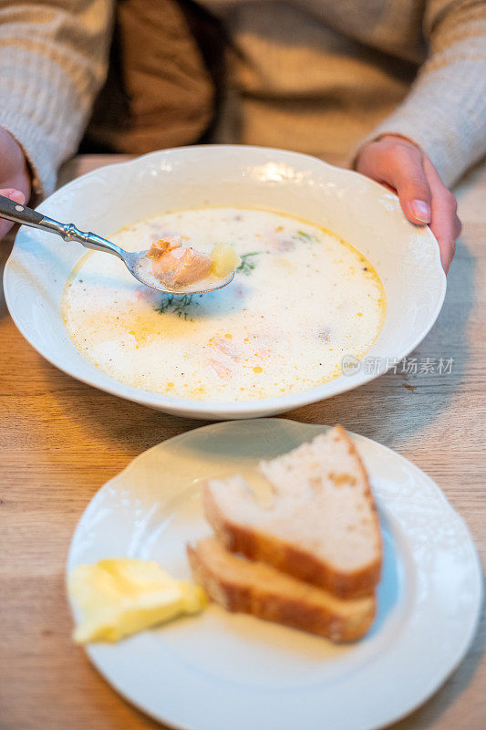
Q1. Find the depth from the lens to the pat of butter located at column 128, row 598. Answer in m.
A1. 0.417 m.

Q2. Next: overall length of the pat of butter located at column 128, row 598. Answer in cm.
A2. 5.7 cm.

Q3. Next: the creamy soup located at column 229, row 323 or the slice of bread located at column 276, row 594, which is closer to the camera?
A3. The slice of bread.

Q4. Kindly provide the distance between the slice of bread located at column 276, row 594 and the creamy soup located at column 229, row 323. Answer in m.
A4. 0.182 m.

